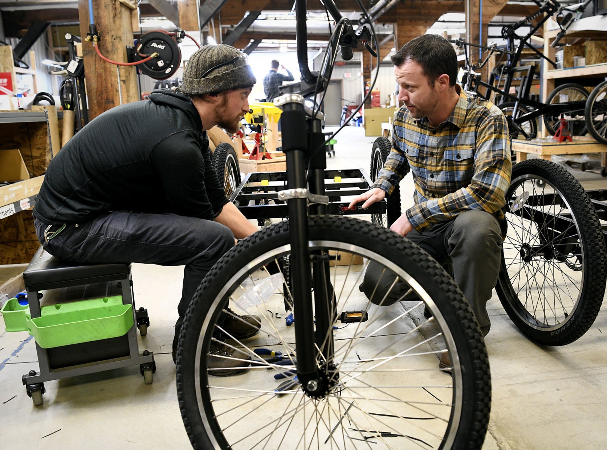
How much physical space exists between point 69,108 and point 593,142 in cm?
445

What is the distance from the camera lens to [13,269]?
2855 millimetres

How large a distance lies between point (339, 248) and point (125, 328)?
2.93 ft

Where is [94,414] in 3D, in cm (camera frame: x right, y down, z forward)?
(-63, 57, 151)

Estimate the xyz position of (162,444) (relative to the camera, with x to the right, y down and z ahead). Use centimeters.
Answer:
(-38, 60, 136)

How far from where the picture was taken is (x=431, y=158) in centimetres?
175

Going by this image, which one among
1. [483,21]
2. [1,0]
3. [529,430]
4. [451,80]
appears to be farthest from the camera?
[1,0]

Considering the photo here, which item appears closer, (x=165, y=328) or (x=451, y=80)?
(x=451, y=80)

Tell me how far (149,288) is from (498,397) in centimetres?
180

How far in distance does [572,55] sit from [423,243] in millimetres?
4931

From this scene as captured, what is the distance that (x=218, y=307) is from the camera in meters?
1.04

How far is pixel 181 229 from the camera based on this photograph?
1605 mm

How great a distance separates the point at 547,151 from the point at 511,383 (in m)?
3.12

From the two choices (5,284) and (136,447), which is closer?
(136,447)

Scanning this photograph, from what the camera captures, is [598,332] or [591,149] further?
[591,149]

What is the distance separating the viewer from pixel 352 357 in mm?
1800

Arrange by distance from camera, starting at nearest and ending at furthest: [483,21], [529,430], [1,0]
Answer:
[529,430] → [483,21] → [1,0]

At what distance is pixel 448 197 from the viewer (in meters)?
1.63

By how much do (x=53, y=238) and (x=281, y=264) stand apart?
718 millimetres

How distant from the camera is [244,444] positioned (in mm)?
1325

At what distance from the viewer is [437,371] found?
5.49 ft

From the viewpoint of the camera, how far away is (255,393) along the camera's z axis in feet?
5.18

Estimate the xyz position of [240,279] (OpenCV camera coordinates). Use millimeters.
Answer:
(-131, 112, 1033)
